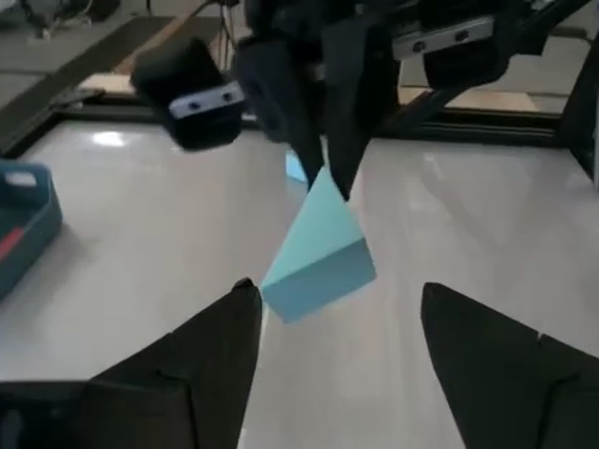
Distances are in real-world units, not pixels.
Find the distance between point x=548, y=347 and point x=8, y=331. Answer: 39.9 centimetres
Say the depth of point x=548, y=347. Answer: 6.8 centimetres
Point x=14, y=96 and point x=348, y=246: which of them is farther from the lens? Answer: point x=14, y=96
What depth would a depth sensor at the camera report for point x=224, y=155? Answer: 53.2 centimetres
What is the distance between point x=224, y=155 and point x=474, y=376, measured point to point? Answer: 48.7 centimetres
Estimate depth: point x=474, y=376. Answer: 7.9 centimetres
